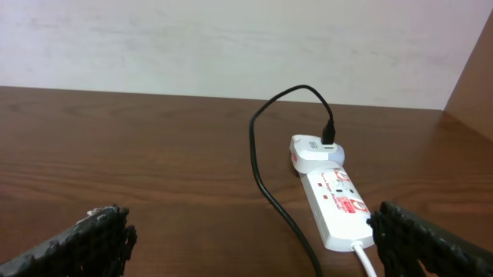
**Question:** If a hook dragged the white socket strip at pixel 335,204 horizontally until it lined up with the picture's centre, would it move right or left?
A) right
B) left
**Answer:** B

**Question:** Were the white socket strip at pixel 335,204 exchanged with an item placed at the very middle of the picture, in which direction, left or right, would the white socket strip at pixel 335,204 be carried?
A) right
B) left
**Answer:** B

